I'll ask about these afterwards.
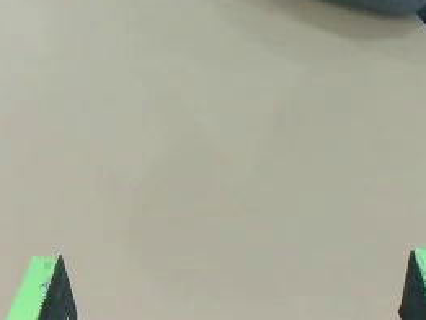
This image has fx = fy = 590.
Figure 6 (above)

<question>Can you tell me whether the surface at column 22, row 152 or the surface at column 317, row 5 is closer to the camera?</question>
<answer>The surface at column 22, row 152</answer>
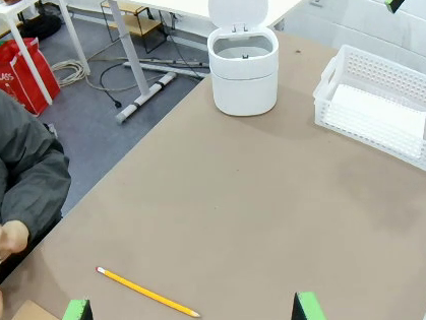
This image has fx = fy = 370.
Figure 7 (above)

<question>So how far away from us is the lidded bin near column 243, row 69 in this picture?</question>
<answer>About 25.6 in</answer>
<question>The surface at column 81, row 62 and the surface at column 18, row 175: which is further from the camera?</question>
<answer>The surface at column 81, row 62</answer>
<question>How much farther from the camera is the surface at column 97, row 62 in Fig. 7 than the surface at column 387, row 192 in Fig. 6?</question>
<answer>82.3 in</answer>
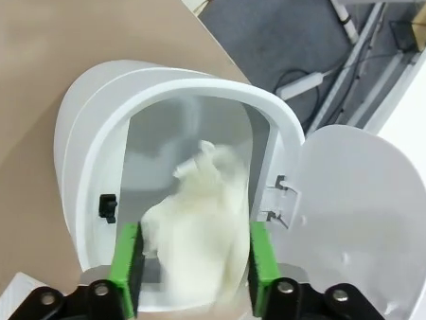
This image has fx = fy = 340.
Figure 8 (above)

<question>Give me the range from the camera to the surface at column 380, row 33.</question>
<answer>About 68.6 in</answer>
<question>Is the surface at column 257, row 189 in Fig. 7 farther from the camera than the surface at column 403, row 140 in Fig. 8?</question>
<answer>Yes</answer>
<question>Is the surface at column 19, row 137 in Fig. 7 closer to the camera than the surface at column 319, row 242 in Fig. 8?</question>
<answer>No</answer>
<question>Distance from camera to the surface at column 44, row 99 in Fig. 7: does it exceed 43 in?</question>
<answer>Yes</answer>
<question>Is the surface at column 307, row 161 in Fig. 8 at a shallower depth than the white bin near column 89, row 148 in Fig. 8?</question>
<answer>No</answer>
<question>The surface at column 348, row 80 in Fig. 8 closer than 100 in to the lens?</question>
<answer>Yes</answer>
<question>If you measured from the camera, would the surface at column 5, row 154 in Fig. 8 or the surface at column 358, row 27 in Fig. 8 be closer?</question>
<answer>The surface at column 5, row 154 in Fig. 8</answer>
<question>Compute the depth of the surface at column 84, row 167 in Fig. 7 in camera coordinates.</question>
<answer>About 75.8 in</answer>
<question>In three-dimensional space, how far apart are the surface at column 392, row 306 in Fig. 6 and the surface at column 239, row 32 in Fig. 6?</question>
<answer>About 12.0 in</answer>
